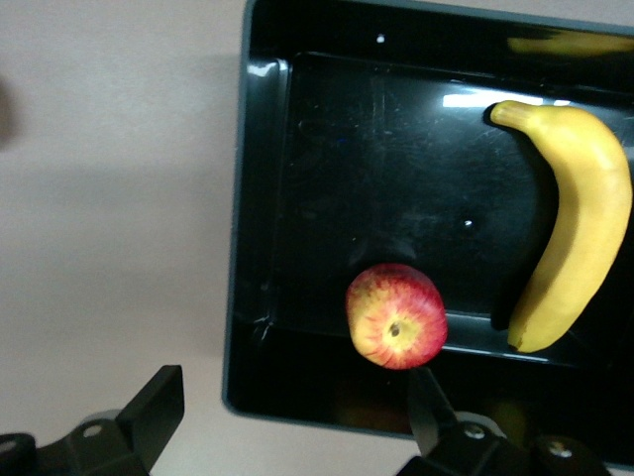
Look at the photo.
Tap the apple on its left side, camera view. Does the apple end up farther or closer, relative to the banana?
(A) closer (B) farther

A

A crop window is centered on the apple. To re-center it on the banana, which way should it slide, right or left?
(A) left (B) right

B

